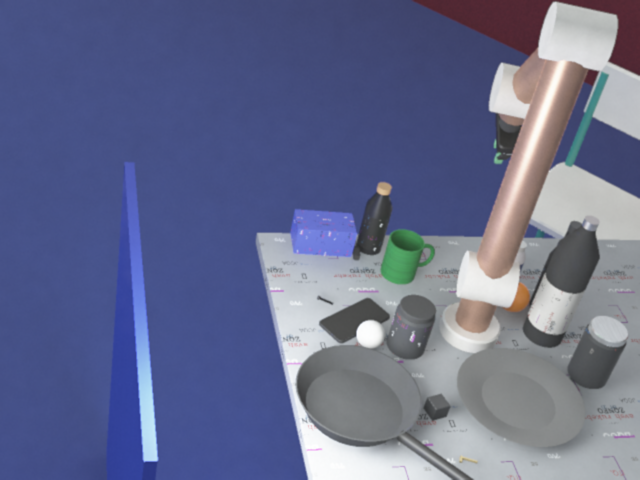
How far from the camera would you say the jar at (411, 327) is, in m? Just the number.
1.87

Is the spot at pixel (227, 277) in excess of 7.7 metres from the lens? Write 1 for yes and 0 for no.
0

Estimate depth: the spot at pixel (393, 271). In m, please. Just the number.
2.09

